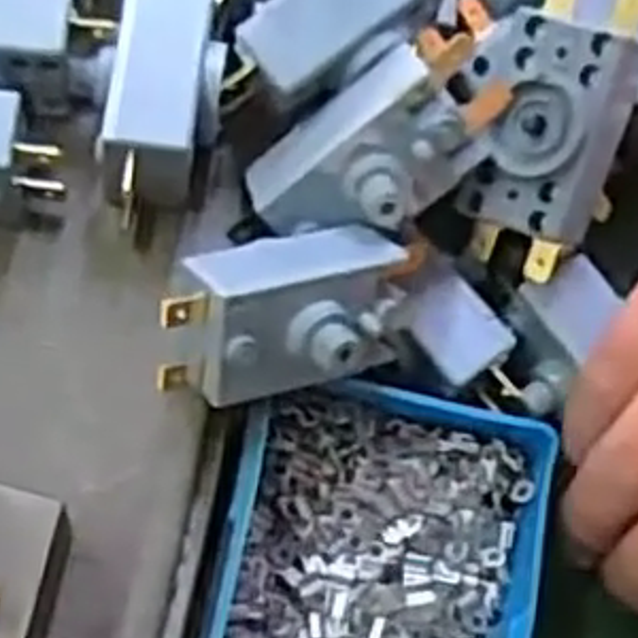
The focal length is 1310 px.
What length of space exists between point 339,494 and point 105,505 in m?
0.06

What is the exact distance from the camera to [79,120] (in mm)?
311

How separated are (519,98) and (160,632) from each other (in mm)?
142

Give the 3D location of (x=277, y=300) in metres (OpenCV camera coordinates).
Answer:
(-0.009, -0.004, 0.272)

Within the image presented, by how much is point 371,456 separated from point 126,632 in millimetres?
74

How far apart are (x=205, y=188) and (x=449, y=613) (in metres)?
0.11

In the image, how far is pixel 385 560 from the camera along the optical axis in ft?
1.00

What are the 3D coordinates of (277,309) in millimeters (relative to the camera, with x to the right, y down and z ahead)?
(-9, -2, 273)

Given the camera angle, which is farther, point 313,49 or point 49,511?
point 313,49

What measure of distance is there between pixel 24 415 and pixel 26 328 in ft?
0.07

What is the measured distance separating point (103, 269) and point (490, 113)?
0.09 m

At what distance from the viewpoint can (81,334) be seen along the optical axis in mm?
294

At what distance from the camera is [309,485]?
0.30 meters

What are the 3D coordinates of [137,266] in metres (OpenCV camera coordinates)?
(-0.042, -0.012, 0.301)

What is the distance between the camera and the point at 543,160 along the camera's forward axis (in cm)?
30.1

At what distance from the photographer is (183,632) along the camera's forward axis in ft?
0.92

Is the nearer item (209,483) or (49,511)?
(49,511)

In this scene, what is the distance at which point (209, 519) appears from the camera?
0.29 meters

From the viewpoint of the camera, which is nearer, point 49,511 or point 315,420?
point 49,511

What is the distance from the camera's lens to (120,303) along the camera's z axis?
0.30 m

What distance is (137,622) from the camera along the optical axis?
0.27 m
